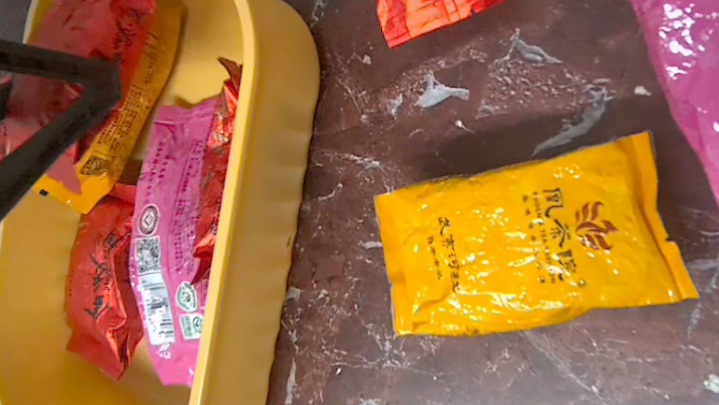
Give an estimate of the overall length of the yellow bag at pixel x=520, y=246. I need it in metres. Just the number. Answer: 0.104
